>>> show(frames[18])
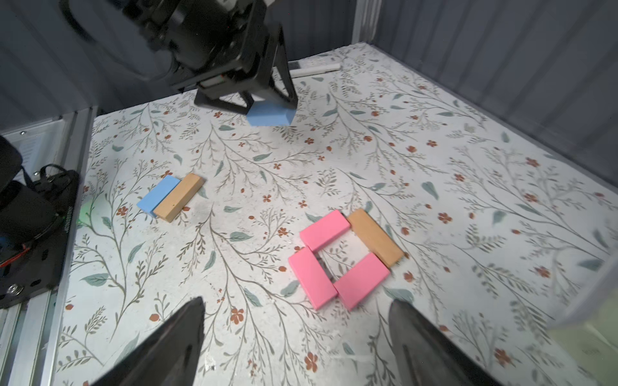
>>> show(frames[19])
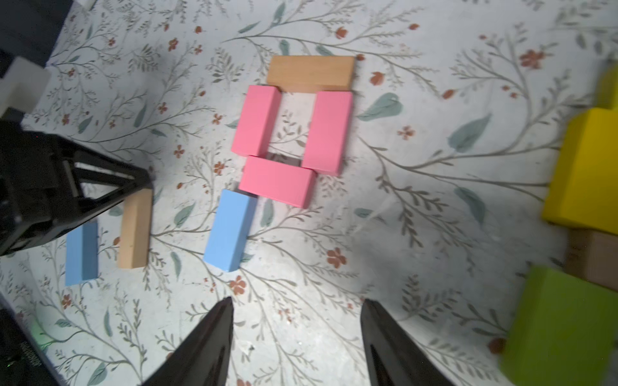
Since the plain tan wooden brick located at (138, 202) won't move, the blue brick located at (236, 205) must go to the left in the image to meet it.
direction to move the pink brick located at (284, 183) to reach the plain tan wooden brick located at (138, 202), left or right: left
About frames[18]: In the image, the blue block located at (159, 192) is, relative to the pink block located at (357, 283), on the left.
